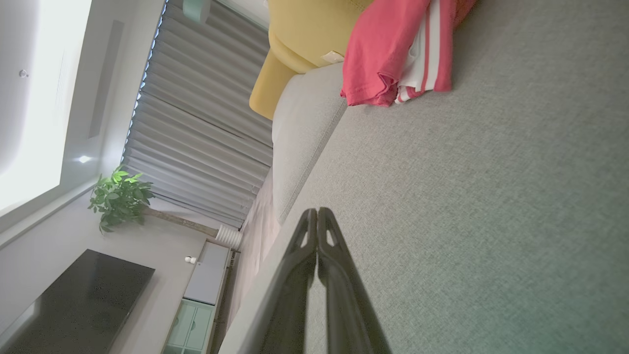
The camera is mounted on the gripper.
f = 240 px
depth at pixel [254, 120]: 3.74 m
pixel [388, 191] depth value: 0.22 m
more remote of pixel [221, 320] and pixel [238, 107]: Pixel [238, 107]
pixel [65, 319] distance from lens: 1.90 m
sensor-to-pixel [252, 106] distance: 2.88 m
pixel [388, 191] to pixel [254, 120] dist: 3.84 m
